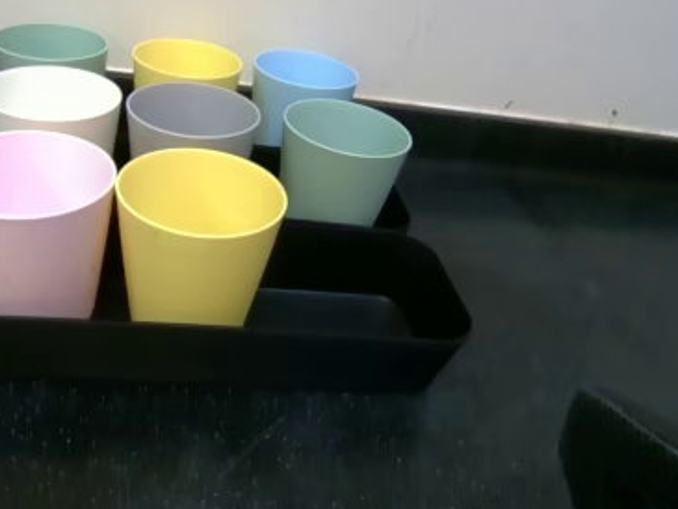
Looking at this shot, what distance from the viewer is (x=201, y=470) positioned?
9.63 inches

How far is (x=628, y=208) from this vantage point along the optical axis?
0.54 meters

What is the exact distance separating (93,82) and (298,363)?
19.4 cm

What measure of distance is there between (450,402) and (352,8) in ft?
0.94

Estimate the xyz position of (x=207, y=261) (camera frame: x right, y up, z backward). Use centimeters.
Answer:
(-5.3, -0.3, -23.8)

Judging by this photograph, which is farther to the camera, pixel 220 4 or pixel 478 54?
pixel 478 54

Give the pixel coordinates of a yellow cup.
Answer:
[199,234]

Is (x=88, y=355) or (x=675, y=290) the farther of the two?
(x=675, y=290)

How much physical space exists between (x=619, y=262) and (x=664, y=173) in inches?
6.66

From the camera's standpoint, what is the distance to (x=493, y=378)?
333 mm

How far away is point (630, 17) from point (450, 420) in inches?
14.63

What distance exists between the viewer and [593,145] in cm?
54.7

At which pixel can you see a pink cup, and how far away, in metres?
(26,225), 0.216 metres

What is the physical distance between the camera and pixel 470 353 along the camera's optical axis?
344 mm

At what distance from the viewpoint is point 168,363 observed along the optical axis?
0.26m

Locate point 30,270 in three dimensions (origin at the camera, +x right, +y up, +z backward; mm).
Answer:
(-127, -7, -232)

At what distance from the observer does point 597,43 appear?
50.5 centimetres

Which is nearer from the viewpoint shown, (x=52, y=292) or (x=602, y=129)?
(x=52, y=292)

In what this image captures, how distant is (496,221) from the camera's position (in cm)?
47.0
